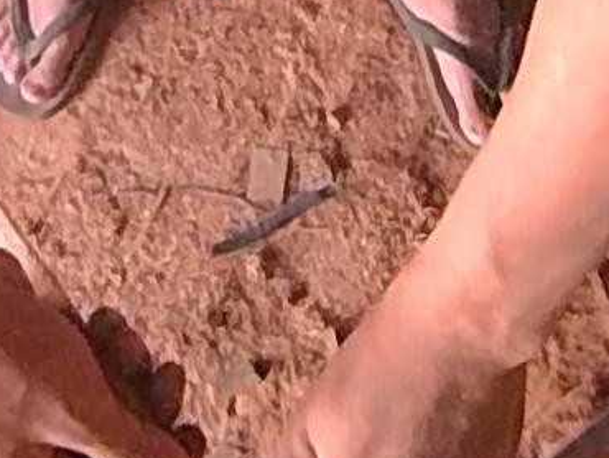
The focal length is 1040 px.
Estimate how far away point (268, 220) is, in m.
0.986
